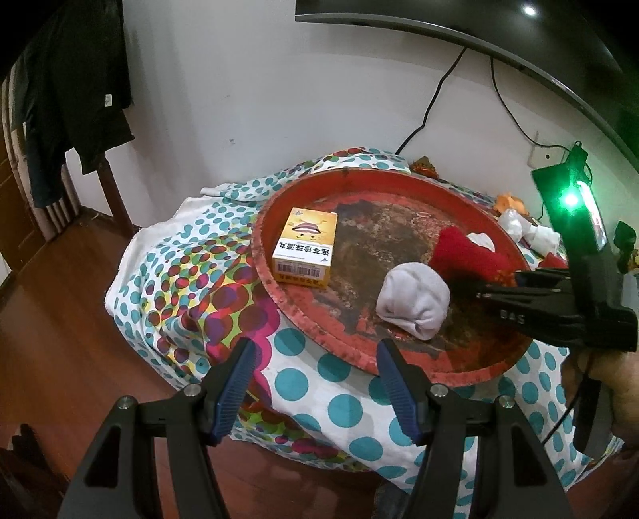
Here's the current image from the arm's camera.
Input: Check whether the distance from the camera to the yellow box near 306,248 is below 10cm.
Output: no
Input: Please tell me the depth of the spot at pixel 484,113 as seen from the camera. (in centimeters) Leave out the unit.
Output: 32.1
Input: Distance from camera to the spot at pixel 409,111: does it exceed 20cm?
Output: yes
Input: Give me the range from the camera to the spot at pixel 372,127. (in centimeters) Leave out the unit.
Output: 44.9
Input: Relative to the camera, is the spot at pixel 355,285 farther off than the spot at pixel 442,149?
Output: no
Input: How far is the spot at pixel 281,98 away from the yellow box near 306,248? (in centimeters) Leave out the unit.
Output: 47.1
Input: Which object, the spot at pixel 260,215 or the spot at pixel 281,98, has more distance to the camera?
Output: spot at pixel 281,98
